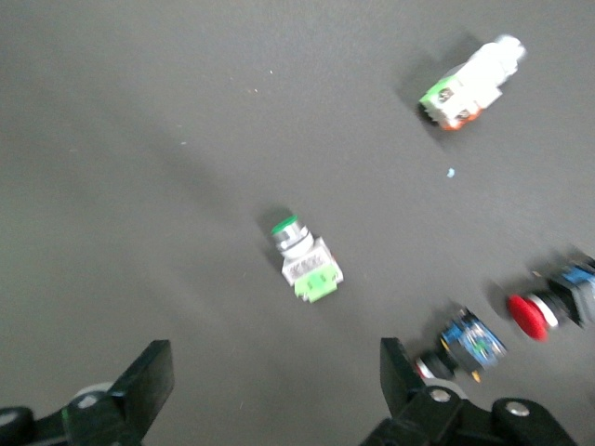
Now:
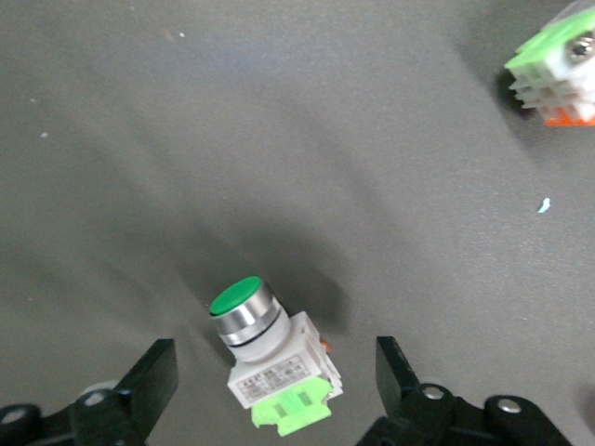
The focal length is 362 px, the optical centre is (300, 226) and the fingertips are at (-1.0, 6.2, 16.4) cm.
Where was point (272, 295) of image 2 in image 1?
[303, 226]
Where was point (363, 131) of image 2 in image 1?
[350, 135]
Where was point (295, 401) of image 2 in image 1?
[317, 279]
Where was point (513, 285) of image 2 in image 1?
[438, 219]
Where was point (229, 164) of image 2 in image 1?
[279, 156]
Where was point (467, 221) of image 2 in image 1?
[409, 182]
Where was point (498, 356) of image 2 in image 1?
[435, 263]
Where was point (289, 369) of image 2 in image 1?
[314, 260]
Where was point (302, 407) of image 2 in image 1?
[321, 282]
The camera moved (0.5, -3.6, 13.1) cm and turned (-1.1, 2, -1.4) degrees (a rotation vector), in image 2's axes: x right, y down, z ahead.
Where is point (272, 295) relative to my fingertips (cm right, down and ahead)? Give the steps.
Match in image 1: (303, 226)
Lens distortion: small
Without the rotation = (303, 226) rotated by (1.1, -2, 1.4) degrees = (290, 219)
Disparity in y = 219 - 295 = -76 px
Pixels from centre = 219 - 226 = -7 px
Depth = (focal length * move down - pixels from centre * move ahead) / disparity = (362 * (-3.6) - (-7) * 13.1) / (-76) = (-1303.2 - (-91.7)) / (-76) = -1211.5 / (-76) = 15.9 cm
Right of the camera = (x - centre x) * depth / focal length = (272 - 300) * 15.9 / 362 = -1.2 cm
Down from the camera = (y - centre y) * depth / focal length = (295 - 226) * 15.9 / 362 = 3.0 cm
Offset = (right, down, depth) - fingertips = (-1.2, 3.0, 15.9) - (-1.0, 6.2, 16.4) = (-0.2, -3.2, -0.5) cm
Would the fingertips close on that exact spot? no
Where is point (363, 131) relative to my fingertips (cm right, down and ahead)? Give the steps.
Match in image 1: (350, 135)
Lens distortion: small
Without the rotation = (350, 135) rotated by (1.1, -2, 1.4) degrees = (340, 129)
Disparity in x = 340 - 363 = -23 px
Pixels from centre = 340 - 300 = 40 px
Depth = (focal length * move right - pixels from centre * move ahead) / disparity = (362 * 0.5 - 40 * 13.1) / (-23) = (181 - 524) / (-23) = -343 / (-23) = 14.9 cm
Right of the camera = (x - centre x) * depth / focal length = (363 - 300) * 14.9 / 362 = 2.6 cm
Down from the camera = (y - centre y) * depth / focal length = (131 - 226) * 14.9 / 362 = -3.9 cm
Offset = (right, down, depth) - fingertips = (2.6, -3.9, 14.9) - (-1.0, 6.2, 16.4) = (3.6, -10.1, -1.5) cm
Would the fingertips close on that exact spot? no
